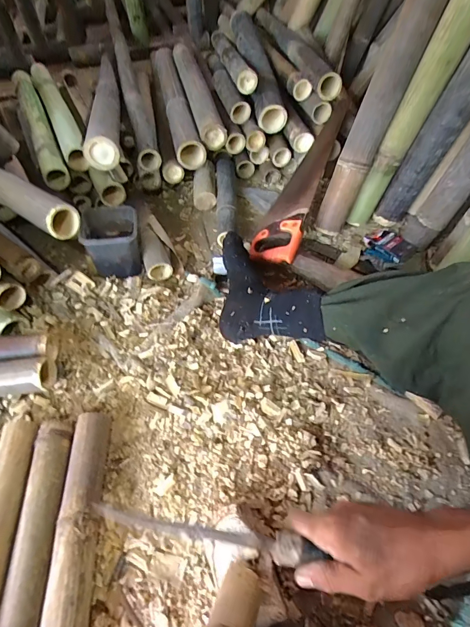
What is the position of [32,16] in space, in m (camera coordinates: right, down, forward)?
(-0.785, -1.151, 1.415)

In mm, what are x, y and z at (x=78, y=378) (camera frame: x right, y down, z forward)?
(-283, 117, 659)

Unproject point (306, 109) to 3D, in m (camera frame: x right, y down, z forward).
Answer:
(0.196, -0.561, 1.001)

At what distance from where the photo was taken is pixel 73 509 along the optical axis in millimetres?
490

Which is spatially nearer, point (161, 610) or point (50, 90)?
point (161, 610)

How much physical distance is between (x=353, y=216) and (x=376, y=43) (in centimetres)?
83.1

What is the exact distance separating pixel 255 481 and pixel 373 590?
26.4 cm

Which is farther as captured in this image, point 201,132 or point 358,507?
point 201,132

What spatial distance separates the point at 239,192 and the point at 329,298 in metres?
0.517

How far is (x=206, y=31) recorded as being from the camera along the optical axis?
5.254 ft

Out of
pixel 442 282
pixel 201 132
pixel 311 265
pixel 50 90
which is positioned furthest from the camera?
pixel 50 90

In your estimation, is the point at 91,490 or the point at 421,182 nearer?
the point at 91,490

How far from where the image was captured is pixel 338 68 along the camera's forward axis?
109.2cm

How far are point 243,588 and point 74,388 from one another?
1.361 ft

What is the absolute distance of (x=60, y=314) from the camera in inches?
29.42

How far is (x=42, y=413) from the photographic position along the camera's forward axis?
61.9 cm

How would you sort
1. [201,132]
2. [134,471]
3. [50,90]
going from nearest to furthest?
[134,471]
[201,132]
[50,90]

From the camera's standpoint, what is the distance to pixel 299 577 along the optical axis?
1.137 ft

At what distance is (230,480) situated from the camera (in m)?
0.564

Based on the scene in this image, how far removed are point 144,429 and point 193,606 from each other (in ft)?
0.823

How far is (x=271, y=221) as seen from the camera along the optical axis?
0.854 meters

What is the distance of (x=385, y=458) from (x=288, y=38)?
1193 mm

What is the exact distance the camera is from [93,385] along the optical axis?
2.137 feet
